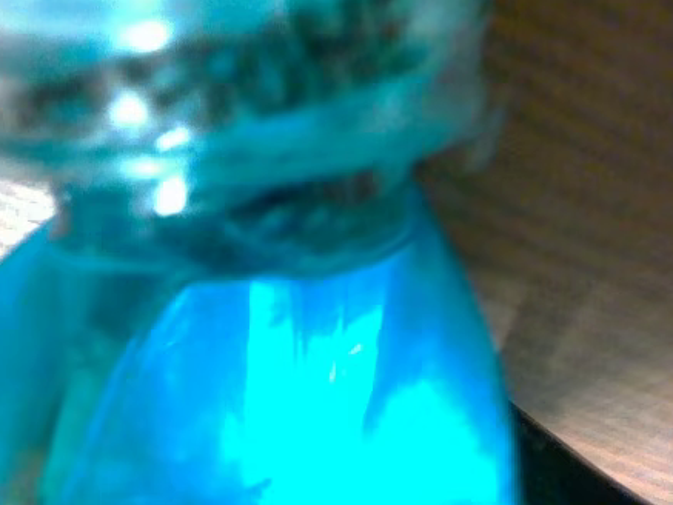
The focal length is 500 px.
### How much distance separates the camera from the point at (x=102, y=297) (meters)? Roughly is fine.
roughly 0.08 meters

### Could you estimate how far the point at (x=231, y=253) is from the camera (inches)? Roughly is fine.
roughly 3 inches

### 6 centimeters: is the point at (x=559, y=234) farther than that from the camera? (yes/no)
yes

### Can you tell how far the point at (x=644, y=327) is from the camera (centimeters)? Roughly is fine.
roughly 9 centimeters

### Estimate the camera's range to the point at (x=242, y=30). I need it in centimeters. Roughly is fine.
roughly 6 centimeters

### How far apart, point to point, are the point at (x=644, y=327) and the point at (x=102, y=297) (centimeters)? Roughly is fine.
roughly 9 centimeters

